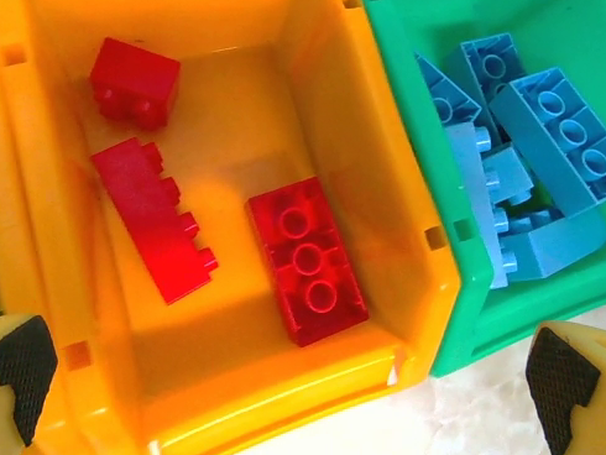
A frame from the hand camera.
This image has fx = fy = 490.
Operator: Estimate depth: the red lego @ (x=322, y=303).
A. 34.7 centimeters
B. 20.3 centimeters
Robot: B
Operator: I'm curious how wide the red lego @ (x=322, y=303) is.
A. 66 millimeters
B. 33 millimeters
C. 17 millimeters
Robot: B
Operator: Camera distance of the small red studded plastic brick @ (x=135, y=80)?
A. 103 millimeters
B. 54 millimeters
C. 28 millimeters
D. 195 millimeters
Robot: D
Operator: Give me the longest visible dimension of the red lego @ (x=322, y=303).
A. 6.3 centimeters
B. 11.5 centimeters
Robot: A
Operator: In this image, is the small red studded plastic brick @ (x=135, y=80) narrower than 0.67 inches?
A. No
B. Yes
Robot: A
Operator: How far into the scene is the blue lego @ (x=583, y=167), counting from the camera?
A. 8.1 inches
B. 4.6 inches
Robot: A
